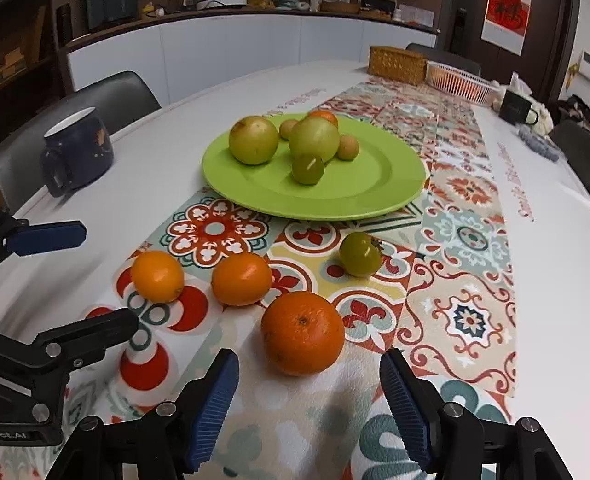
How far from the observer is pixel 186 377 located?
13.4 cm

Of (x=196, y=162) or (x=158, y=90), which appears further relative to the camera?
(x=158, y=90)

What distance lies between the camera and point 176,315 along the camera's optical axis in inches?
6.40

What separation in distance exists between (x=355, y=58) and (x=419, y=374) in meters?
2.007

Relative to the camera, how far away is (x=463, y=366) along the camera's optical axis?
136mm

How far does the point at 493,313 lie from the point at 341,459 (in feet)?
0.476

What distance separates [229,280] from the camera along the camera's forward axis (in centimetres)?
15.3

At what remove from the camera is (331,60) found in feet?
3.039

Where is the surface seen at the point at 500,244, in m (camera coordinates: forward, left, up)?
(0.216, -0.191, 0.002)

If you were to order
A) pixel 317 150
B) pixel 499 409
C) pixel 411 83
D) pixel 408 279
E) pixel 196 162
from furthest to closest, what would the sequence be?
pixel 411 83 → pixel 196 162 → pixel 317 150 → pixel 408 279 → pixel 499 409

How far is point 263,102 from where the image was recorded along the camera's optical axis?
46.5 centimetres

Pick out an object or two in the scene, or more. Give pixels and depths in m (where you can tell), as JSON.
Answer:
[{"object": "small green fruit", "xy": [361, 254], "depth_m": 0.172}, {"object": "dark blue mug", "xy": [78, 149]}, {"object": "bigger orange", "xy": [303, 332], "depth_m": 0.121}, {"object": "green plate", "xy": [374, 181], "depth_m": 0.260}]

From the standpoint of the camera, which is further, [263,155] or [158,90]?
[158,90]

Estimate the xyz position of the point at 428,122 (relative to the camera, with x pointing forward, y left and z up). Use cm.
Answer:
(43.6, -23.1, 21.6)

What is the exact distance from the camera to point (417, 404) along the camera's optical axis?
0.072 m

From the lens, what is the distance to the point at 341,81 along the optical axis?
0.626 m

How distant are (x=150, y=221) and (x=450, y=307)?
0.819 ft

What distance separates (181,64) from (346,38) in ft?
3.793
